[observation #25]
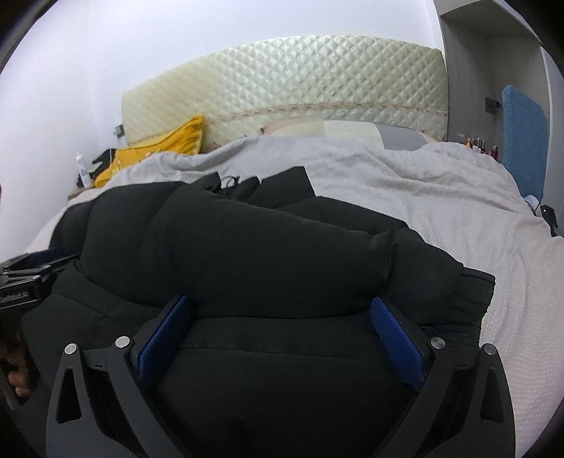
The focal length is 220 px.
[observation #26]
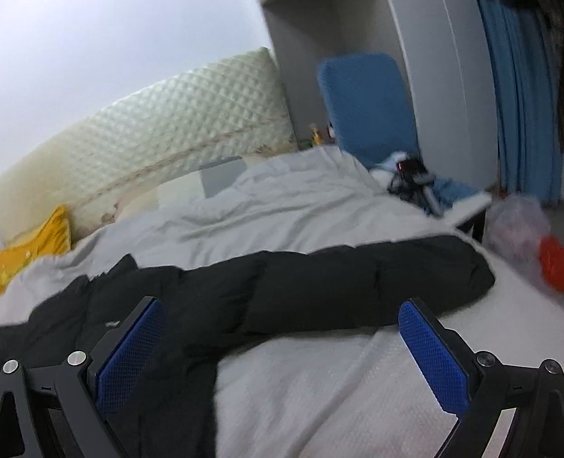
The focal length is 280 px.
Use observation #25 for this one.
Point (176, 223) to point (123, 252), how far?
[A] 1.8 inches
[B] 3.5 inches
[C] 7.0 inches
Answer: A
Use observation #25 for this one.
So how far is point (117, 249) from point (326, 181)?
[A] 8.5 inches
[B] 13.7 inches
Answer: B
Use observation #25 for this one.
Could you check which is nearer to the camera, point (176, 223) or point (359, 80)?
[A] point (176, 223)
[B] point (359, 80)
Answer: A
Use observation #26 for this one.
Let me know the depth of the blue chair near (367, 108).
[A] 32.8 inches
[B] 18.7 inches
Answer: A
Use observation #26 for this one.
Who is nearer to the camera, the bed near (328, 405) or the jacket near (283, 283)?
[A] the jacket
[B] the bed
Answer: B
